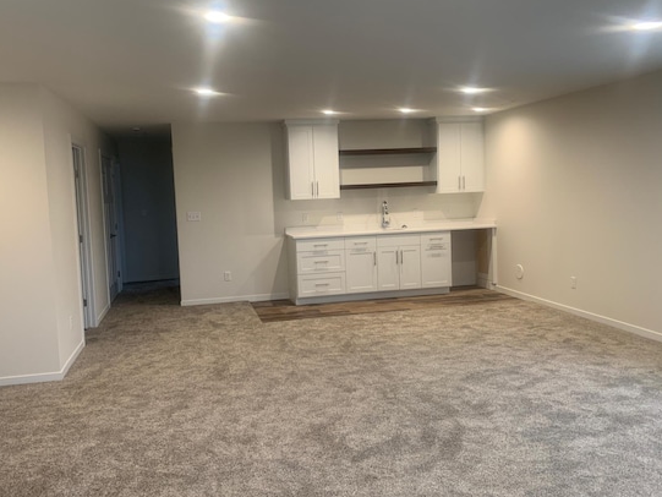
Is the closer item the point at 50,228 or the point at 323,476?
the point at 323,476

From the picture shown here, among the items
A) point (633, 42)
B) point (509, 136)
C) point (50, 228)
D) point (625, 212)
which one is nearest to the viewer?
point (633, 42)

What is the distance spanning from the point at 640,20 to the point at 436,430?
2.58m

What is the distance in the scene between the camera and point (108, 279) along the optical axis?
745cm

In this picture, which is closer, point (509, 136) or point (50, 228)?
point (50, 228)

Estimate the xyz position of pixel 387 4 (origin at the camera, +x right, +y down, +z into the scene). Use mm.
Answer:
(274, -1191, 2797)

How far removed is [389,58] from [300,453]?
2611mm

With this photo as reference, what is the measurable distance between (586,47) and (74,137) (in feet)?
15.1

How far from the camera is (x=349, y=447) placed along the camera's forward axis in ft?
10.5

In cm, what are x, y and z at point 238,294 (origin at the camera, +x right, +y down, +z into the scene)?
(-121, 60, 757)

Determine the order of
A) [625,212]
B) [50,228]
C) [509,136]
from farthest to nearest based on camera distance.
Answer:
1. [509,136]
2. [625,212]
3. [50,228]

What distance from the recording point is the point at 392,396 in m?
3.95

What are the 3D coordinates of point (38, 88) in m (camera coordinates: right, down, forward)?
(-2.24, -1.23, 4.39)

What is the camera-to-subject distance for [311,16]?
295 centimetres

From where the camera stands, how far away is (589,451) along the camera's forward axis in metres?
3.07

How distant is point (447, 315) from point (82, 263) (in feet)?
12.9

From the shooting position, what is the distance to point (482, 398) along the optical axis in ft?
12.6

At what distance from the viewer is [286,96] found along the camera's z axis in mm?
5366

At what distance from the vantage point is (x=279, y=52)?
3.65 metres

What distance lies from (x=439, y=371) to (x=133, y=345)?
290 cm

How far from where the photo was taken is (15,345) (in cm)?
447

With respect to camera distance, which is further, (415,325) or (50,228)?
(415,325)

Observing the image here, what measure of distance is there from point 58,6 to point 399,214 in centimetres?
578
